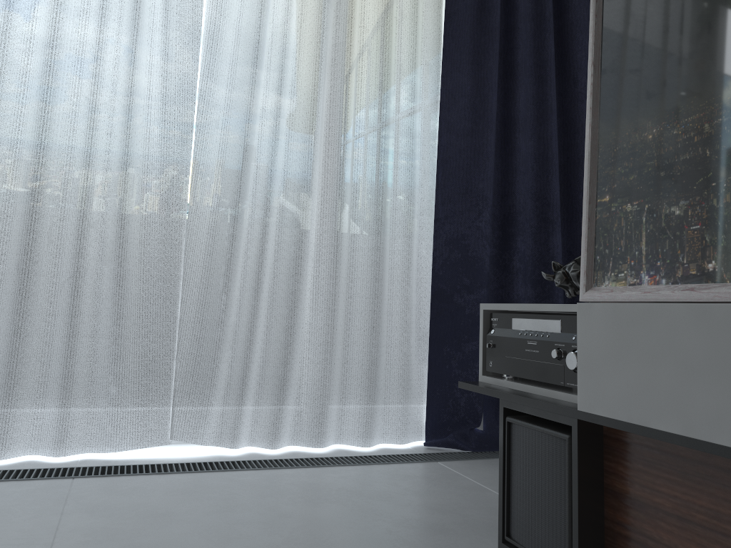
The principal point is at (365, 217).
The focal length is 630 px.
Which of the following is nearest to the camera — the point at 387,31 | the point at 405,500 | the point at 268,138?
the point at 405,500

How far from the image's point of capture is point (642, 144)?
3.46ft

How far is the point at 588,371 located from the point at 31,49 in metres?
1.90

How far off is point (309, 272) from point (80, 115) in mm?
904

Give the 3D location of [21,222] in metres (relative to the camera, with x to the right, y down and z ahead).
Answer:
(-1.03, 0.02, 1.89)

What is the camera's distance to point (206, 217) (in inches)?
83.3

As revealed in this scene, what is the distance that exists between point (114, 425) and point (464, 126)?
1617 mm

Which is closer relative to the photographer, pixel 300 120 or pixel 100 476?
pixel 100 476

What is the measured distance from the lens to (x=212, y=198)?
7.01ft

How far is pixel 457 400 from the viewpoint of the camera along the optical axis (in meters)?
2.32

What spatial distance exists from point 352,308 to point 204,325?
0.52 metres

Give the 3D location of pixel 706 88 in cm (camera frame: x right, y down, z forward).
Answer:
(51, -19, 95)

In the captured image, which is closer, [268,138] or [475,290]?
[268,138]

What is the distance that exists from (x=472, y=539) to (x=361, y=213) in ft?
4.00

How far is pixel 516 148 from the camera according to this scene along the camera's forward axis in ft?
8.26

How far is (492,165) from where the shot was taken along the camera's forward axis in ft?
8.06

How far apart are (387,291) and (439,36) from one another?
3.33 ft

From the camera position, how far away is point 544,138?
101 inches

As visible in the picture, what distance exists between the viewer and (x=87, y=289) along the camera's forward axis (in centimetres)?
195

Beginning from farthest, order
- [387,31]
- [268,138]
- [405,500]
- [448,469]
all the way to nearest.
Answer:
[387,31] > [268,138] > [448,469] > [405,500]

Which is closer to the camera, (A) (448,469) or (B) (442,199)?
(A) (448,469)

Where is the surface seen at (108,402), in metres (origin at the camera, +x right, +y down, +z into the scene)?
(-0.78, 0.56, 1.92)

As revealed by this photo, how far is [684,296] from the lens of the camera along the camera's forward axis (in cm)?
92
